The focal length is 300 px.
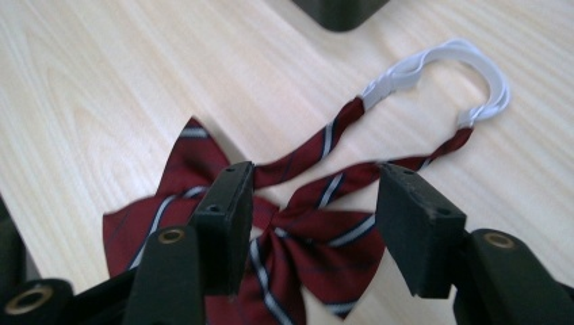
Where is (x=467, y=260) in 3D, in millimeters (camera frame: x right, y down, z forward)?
(41, 22, 66)

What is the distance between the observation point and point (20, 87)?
0.210 metres

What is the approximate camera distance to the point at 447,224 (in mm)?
69

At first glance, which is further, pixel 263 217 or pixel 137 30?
pixel 137 30

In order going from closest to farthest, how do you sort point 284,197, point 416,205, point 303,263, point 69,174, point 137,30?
point 416,205 → point 303,263 → point 284,197 → point 69,174 → point 137,30

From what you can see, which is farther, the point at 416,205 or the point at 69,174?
the point at 69,174

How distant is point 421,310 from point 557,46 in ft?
0.551

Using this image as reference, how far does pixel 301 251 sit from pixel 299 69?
0.361 feet

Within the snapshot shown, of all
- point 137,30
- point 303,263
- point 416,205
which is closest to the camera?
point 416,205

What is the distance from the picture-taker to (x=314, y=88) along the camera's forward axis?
0.182m

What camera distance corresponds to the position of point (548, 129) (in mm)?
159

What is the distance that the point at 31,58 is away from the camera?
0.708 feet

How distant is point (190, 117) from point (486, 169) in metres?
0.175

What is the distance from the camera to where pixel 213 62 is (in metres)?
0.195

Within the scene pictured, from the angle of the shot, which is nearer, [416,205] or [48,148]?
[416,205]

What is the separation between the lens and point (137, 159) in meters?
0.185

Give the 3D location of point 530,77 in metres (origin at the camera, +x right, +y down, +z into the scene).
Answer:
(0.139, -0.048, 0.167)

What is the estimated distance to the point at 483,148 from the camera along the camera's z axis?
16.0 centimetres

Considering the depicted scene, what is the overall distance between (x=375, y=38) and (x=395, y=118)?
55mm

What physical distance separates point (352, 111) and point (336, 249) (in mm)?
75

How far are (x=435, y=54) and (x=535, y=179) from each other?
8.6 cm

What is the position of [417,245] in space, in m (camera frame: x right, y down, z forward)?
(0.034, 0.022, 0.076)

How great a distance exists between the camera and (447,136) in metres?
0.165
